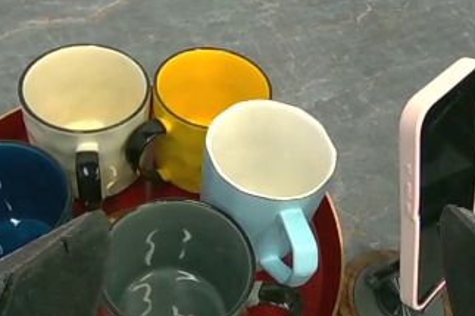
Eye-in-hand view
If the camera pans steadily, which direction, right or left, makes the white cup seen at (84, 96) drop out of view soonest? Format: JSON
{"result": "right"}
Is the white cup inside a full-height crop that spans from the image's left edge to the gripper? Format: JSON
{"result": "yes"}
